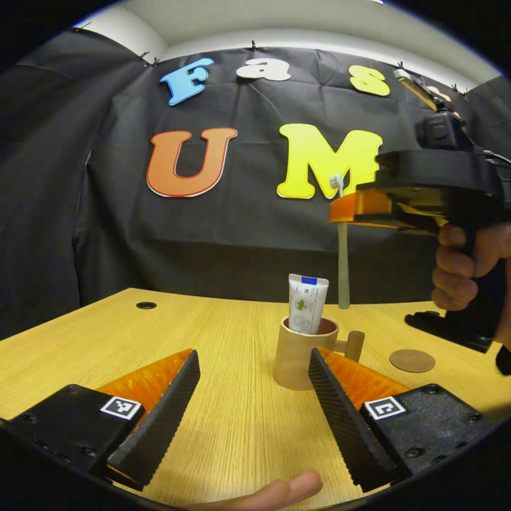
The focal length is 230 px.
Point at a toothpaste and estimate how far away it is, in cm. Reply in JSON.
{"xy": [306, 286], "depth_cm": 23.0}
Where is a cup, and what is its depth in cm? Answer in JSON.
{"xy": [297, 343], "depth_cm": 23.0}
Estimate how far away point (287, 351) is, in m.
0.24
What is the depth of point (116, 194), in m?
0.59
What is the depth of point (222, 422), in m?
0.17
